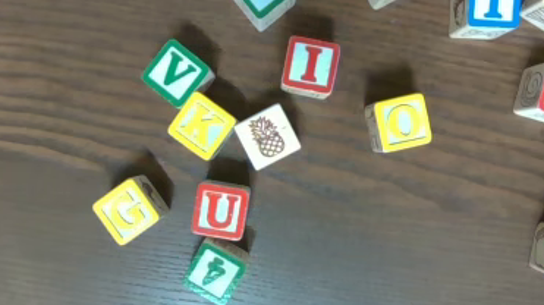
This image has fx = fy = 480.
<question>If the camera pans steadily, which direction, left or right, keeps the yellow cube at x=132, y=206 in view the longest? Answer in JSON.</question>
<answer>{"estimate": "left"}</answer>
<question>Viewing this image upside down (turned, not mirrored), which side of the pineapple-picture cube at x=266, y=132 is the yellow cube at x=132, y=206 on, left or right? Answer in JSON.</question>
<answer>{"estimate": "right"}</answer>
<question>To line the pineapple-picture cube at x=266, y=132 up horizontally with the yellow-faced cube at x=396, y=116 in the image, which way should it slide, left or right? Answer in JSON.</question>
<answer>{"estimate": "right"}</answer>
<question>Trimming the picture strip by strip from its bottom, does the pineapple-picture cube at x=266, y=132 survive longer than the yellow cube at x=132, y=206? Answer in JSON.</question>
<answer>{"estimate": "yes"}</answer>
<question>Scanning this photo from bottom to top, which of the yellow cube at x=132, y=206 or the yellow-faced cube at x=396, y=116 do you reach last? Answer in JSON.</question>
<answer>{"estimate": "the yellow-faced cube"}</answer>
